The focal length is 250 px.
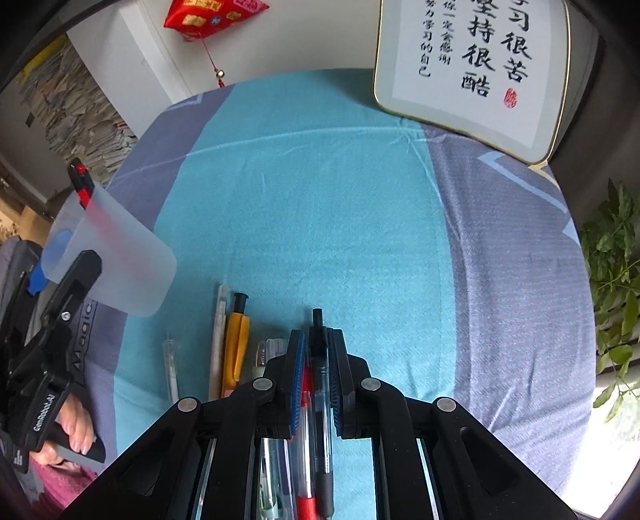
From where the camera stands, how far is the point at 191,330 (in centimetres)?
15.4

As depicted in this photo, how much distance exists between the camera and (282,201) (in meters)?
0.181

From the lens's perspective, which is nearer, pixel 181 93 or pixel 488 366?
pixel 488 366

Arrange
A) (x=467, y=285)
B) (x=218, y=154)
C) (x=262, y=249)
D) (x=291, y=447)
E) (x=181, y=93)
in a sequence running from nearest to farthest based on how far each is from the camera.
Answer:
(x=291, y=447) → (x=467, y=285) → (x=262, y=249) → (x=218, y=154) → (x=181, y=93)

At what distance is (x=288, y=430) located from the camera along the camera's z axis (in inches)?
2.49

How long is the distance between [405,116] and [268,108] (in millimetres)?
158

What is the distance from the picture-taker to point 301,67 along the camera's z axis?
42.3cm

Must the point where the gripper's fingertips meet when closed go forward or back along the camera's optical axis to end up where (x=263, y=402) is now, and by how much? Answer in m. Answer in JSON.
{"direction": "back", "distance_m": 0.062}

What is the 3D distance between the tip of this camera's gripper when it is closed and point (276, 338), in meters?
0.028

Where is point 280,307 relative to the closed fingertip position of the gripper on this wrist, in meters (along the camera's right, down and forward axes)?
(-0.024, -0.015, 0.022)

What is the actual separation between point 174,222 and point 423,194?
0.695 feet

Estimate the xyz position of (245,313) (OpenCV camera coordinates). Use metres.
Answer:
(-0.047, 0.026, 0.153)

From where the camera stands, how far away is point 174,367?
0.139m

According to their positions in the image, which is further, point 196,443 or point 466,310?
point 466,310

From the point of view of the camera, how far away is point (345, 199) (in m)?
0.173

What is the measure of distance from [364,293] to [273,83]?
1.069 feet

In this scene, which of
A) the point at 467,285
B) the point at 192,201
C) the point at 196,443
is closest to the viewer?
the point at 196,443

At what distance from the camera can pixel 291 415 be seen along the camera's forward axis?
6.6cm

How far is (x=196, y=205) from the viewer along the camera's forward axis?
19.8 centimetres

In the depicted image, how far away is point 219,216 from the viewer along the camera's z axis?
0.187m

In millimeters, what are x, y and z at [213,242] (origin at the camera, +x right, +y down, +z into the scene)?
(-82, -24, 178)

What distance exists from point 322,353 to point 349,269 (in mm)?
57

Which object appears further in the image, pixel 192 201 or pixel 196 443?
pixel 192 201

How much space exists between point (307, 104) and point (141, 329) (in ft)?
0.922

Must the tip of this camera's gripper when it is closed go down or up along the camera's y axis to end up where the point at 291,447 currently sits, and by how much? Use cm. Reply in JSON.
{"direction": "down", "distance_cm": 6.2}

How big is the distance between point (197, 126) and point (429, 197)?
0.984 feet

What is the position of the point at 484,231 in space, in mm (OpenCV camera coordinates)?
(120, -31, 147)
